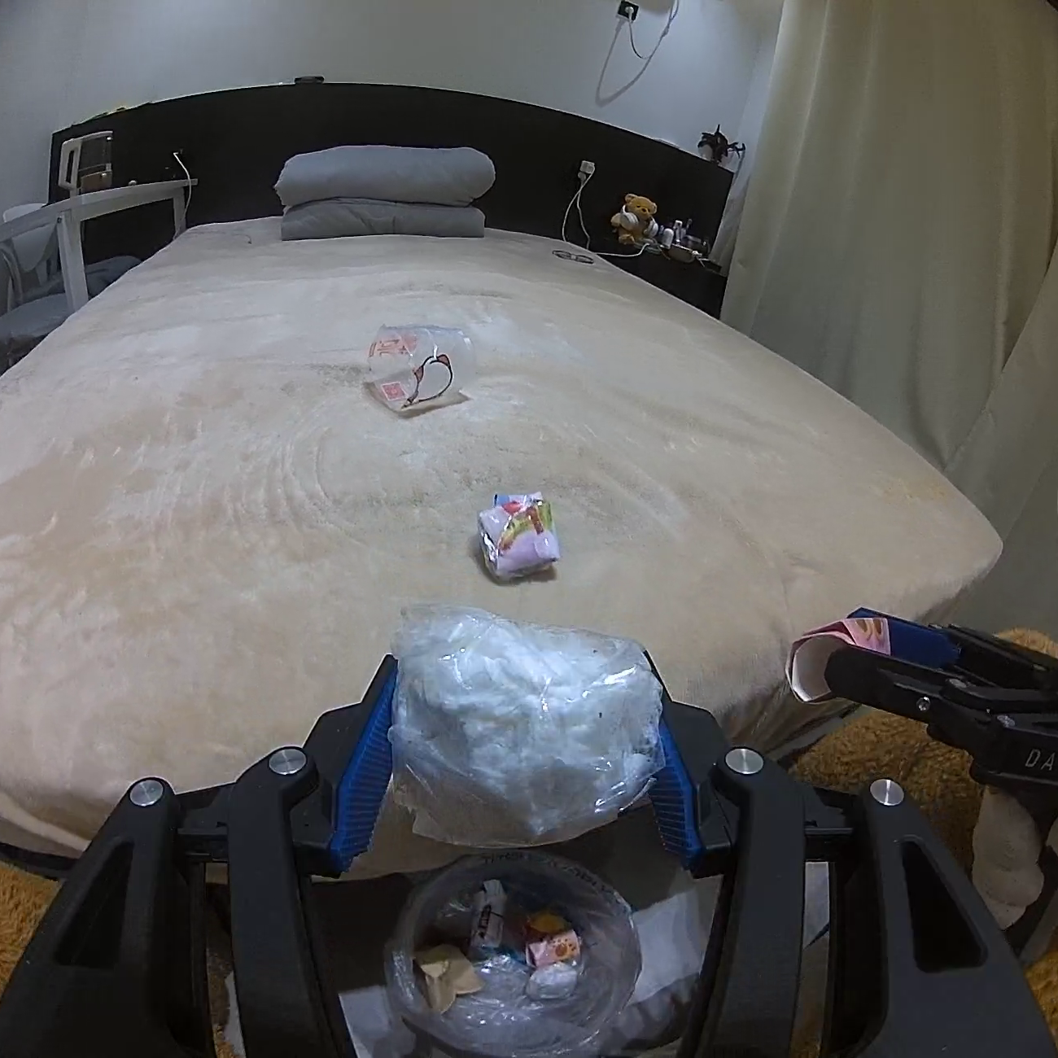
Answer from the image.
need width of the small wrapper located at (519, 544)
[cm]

For the small wrapper located at (519, 544), the width is 4.5 centimetres.

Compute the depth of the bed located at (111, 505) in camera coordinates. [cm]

Seen from the camera, the bed located at (111, 505) lies at a depth of 25.9 centimetres.

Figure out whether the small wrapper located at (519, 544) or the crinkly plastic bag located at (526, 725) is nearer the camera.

Checking the crinkly plastic bag located at (526, 725) against the small wrapper located at (519, 544), the one with less depth is the crinkly plastic bag.

